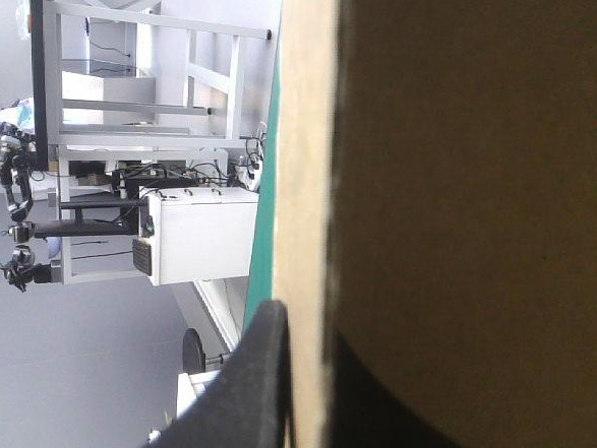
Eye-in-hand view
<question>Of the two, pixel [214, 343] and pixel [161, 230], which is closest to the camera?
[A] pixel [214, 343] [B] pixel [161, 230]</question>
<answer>B</answer>
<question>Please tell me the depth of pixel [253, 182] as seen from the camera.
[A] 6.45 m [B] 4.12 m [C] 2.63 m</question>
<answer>C</answer>
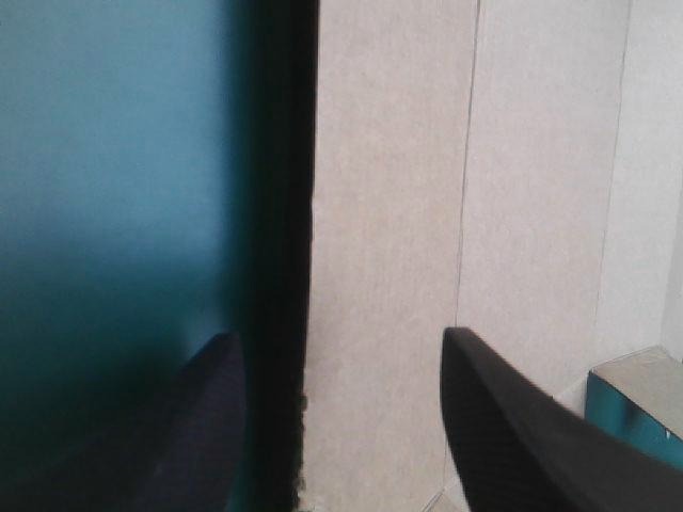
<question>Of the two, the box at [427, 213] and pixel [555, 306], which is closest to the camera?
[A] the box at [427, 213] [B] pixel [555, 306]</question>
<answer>A</answer>
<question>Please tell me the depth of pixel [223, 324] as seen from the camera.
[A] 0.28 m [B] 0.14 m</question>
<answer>B</answer>
